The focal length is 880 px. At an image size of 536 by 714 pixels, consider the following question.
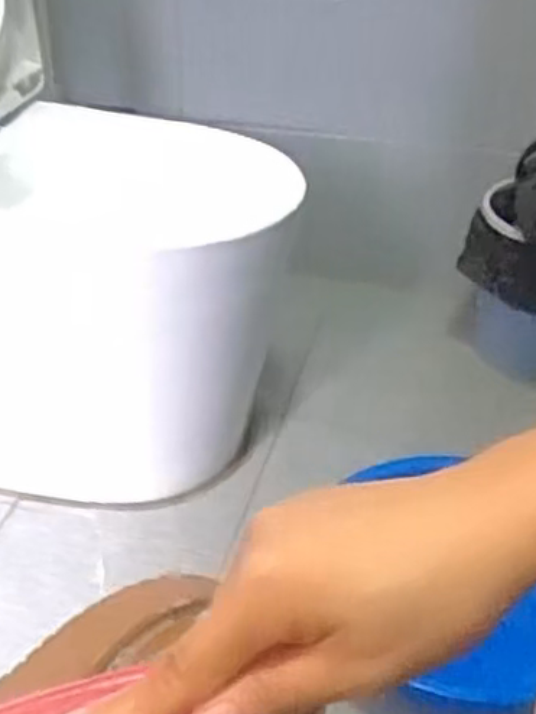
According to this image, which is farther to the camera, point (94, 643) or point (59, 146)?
point (59, 146)

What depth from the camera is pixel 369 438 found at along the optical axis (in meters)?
1.279

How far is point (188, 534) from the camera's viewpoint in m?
1.112

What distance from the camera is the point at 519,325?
1.334m

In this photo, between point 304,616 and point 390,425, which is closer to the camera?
point 304,616

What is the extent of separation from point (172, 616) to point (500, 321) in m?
1.040

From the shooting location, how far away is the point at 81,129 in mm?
1190

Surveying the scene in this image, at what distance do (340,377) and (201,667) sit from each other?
106.9 centimetres

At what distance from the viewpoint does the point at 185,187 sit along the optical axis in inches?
45.96

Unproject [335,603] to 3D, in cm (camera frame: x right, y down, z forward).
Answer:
(2.0, 7.5, 26.5)

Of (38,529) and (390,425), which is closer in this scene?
(38,529)

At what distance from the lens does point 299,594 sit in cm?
26.6

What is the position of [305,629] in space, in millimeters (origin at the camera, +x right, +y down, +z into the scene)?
(11, 85, 269)

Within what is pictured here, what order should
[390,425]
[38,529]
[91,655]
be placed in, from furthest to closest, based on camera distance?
[390,425] > [38,529] > [91,655]

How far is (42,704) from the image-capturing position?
283 mm

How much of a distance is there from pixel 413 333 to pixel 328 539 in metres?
1.175

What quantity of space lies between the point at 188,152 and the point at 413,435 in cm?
50.7

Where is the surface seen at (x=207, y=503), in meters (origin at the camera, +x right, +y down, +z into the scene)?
(-0.082, 0.196, 1.150)

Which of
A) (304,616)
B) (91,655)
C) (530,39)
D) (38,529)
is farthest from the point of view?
(530,39)

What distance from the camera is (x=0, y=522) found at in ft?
3.524

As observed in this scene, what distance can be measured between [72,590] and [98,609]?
0.698 metres

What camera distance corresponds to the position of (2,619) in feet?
3.254

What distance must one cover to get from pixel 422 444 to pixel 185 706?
1.055 metres
